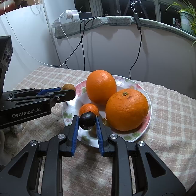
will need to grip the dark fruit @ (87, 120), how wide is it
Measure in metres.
0.025 metres.
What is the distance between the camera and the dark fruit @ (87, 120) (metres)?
0.110 metres.
